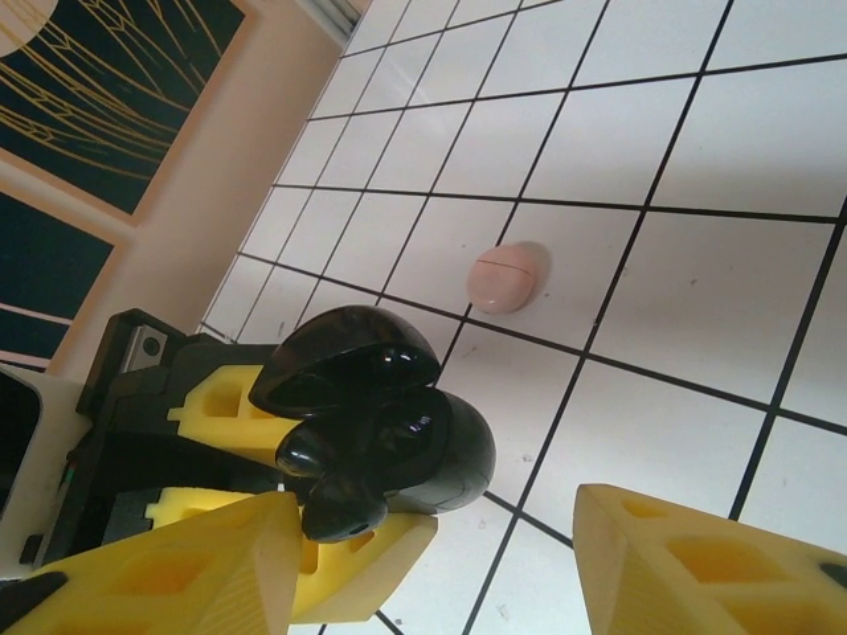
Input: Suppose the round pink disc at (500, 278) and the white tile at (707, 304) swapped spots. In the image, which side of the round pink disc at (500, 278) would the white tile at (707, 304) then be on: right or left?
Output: left
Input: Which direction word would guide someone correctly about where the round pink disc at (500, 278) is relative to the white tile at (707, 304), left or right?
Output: left
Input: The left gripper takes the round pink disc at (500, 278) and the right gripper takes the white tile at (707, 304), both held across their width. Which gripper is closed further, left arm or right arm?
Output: left arm
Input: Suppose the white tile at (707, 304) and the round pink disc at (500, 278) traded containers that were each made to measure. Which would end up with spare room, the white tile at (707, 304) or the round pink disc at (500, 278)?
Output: the round pink disc
